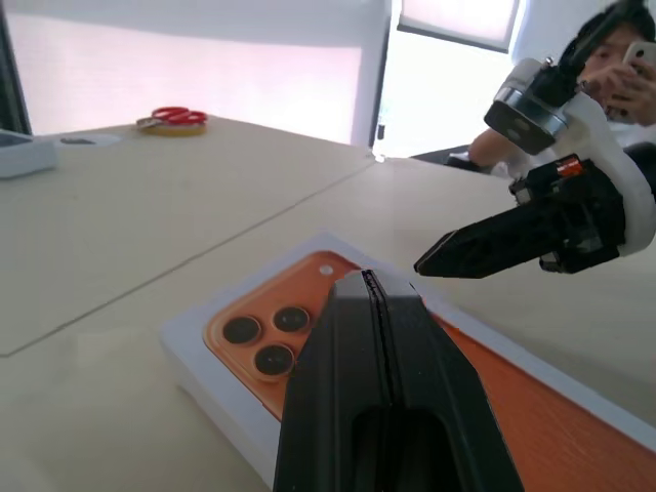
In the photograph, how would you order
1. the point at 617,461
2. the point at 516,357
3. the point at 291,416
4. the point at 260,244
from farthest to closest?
the point at 260,244 → the point at 516,357 → the point at 617,461 → the point at 291,416

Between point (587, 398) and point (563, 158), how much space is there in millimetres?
121

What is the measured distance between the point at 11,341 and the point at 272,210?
9.39 inches

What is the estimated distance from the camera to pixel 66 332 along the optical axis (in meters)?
0.214

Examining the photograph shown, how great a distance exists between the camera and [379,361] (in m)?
0.064

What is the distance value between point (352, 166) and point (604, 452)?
49.3 centimetres

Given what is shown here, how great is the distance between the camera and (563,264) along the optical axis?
21.7 cm

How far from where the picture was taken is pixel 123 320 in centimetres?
22.8

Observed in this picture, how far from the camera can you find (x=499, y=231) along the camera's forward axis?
213mm

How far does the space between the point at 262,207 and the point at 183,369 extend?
264mm

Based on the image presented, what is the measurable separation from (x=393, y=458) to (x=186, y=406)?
139 mm

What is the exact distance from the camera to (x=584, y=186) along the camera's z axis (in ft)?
0.655

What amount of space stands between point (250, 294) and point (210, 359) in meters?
0.039

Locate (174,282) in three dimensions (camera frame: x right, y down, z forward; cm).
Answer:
(-10.3, 2.3, 26.8)

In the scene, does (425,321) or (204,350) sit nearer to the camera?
(425,321)

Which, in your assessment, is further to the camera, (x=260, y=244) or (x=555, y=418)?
(x=260, y=244)

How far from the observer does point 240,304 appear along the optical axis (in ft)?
0.584

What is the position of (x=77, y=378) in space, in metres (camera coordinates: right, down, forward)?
(-0.118, 0.061, 0.187)

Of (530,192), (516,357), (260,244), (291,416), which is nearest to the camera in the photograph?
(291,416)

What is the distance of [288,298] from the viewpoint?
18.5cm

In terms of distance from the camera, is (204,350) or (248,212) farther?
(248,212)

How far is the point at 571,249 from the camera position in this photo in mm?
211

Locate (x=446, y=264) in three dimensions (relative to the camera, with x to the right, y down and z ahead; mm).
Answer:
(65, 9, 226)
